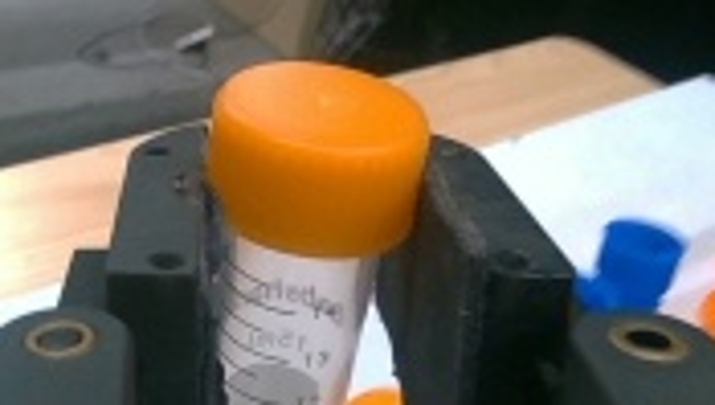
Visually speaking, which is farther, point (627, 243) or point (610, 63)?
point (610, 63)

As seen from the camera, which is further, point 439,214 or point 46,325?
point 439,214

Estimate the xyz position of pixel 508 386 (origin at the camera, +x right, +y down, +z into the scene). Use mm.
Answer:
(13, 17, 84)

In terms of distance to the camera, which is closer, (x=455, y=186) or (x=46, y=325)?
(x=46, y=325)

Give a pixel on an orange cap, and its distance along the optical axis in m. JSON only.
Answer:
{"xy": [320, 153], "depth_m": 0.091}

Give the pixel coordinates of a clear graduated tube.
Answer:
(283, 386)

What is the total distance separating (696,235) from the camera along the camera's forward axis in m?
0.457

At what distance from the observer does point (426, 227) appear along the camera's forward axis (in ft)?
0.315

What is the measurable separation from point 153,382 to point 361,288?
0.030 metres

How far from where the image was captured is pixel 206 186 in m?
0.096

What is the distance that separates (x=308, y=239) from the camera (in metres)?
0.094

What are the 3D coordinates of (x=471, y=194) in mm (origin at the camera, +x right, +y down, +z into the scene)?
(11, -1, 95)

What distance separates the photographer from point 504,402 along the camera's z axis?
3.33 inches

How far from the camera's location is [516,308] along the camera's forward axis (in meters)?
0.081

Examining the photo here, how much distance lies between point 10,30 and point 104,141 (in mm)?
475

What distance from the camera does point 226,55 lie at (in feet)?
6.488

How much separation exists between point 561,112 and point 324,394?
1.609ft

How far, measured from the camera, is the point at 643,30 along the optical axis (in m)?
1.355

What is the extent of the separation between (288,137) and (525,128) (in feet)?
1.539
